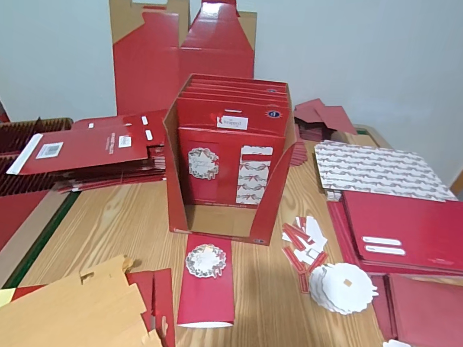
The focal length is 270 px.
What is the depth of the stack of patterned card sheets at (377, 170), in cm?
65.1
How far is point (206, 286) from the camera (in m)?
0.448
